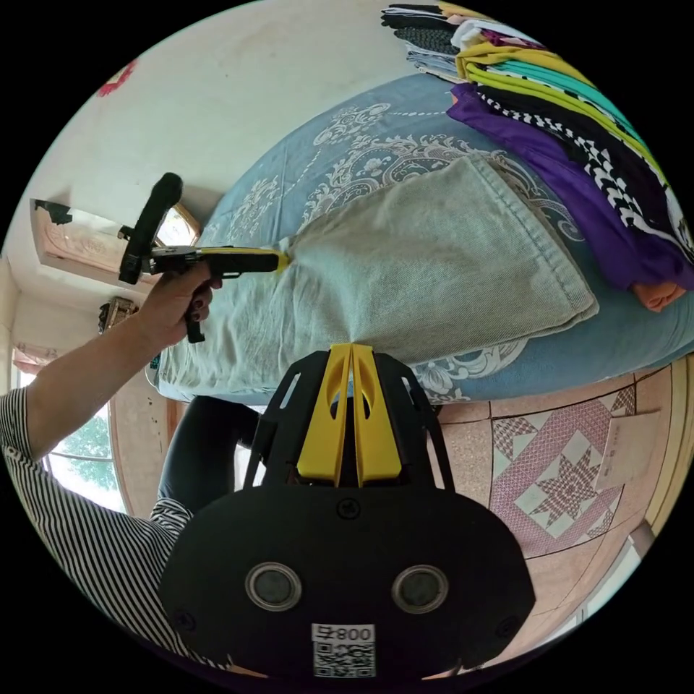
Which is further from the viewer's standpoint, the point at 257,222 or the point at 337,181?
the point at 257,222

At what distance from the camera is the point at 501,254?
14.9 cm

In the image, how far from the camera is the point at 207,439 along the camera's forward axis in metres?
0.476

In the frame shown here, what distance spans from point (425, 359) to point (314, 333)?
0.143 meters

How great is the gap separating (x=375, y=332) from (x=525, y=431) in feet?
2.557

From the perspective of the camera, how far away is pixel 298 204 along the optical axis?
0.371m

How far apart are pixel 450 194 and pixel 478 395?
239 millimetres

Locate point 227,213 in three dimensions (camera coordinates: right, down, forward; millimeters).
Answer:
(-560, -629, 693)

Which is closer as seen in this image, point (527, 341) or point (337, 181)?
point (527, 341)

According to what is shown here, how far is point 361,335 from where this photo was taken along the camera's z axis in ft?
0.730

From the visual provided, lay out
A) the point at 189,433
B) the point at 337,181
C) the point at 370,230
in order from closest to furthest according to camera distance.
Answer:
the point at 370,230, the point at 337,181, the point at 189,433

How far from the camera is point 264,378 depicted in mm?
292

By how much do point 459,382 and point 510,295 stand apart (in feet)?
0.323

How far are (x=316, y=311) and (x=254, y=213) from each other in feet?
1.710

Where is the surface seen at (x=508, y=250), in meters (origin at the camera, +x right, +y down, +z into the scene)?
(0.151, -0.098, 0.146)

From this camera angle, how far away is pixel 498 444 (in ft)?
2.002

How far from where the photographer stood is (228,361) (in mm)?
361

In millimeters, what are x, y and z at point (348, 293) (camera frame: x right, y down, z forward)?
(-3, -72, 242)

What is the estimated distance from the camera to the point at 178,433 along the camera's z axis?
448 millimetres

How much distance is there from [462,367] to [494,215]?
0.170 m

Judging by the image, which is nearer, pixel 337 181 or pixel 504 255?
pixel 504 255

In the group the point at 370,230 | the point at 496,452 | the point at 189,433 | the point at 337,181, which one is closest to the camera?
the point at 370,230

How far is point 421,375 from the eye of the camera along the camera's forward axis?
0.668ft
